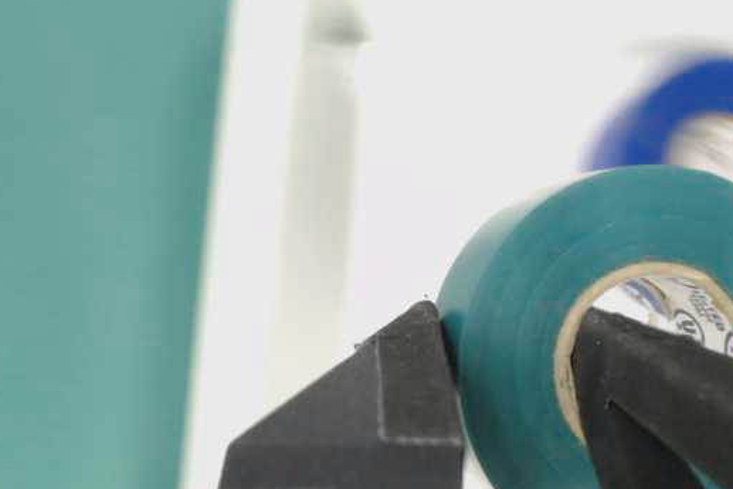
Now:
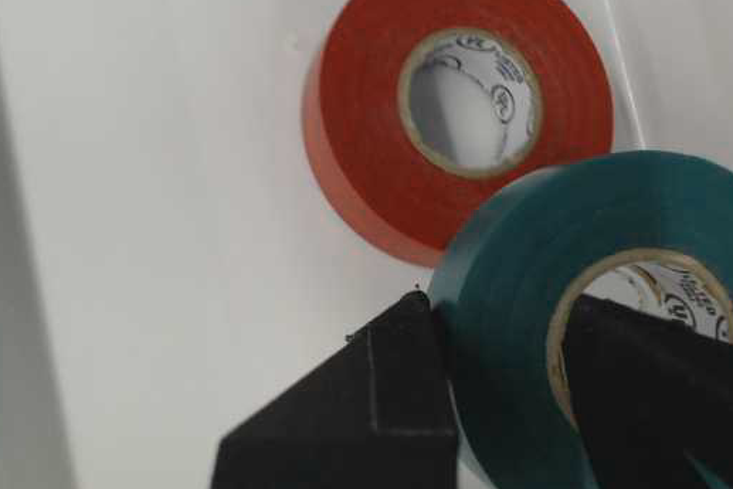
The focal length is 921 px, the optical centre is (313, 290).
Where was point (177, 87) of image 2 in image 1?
hidden
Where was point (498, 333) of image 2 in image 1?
moved
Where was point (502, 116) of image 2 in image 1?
out of view
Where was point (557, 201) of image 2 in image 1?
moved
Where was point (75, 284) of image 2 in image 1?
out of view
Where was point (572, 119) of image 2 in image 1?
out of view
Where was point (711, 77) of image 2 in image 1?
out of view
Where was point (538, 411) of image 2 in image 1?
moved
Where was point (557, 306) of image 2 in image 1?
moved
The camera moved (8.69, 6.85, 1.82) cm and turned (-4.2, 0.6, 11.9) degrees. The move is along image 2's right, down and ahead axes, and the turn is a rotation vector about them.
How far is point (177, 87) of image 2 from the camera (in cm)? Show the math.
Same point in image 1: hidden, so can't triangulate
Depth by eye ≈ 22.7 cm
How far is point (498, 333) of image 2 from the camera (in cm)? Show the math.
Same point in image 1: it moved, so can't triangulate
Depth by eye ≈ 15.0 cm
